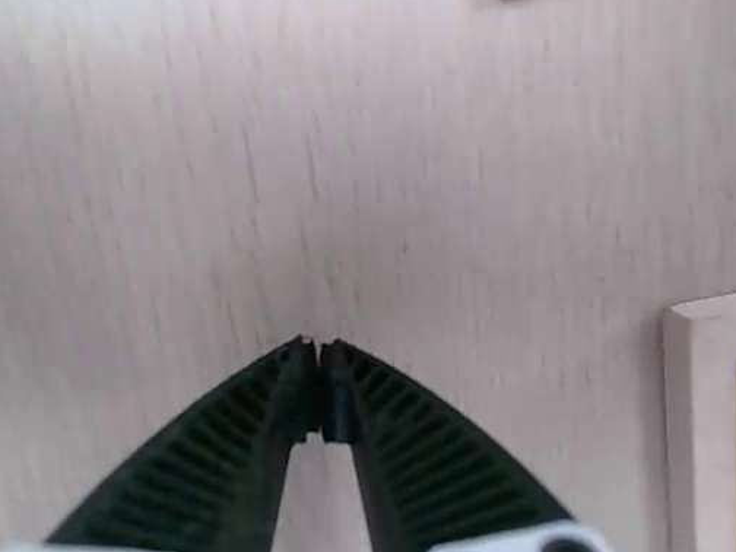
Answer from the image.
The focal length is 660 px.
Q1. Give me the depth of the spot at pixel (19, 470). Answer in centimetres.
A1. 13 centimetres

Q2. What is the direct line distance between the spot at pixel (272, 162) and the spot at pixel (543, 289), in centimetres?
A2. 6 centimetres

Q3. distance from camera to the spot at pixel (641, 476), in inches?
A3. 6 inches

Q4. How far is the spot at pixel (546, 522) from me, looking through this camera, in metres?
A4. 0.08 metres

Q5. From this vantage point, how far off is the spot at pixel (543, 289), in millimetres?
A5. 133 millimetres

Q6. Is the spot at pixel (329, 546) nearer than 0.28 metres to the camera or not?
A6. Yep

